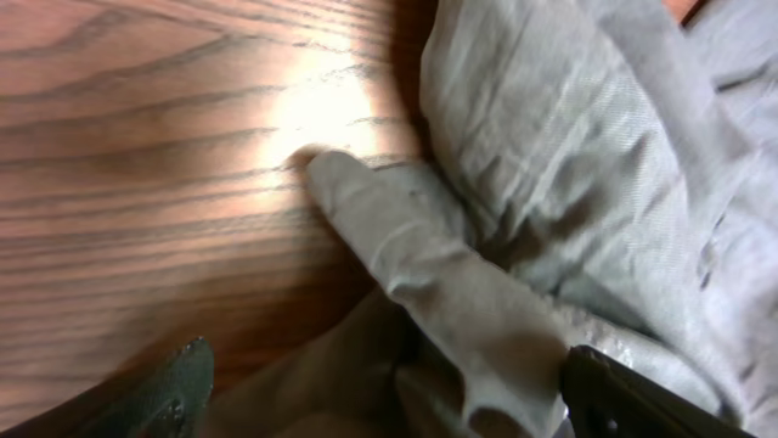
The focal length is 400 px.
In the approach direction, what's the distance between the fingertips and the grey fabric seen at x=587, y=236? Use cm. About 4.9 centimeters
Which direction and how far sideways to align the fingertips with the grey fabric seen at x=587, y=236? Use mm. 69 millimeters to the right
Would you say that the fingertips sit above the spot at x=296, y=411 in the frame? Yes
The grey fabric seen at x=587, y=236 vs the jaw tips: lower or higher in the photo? Higher
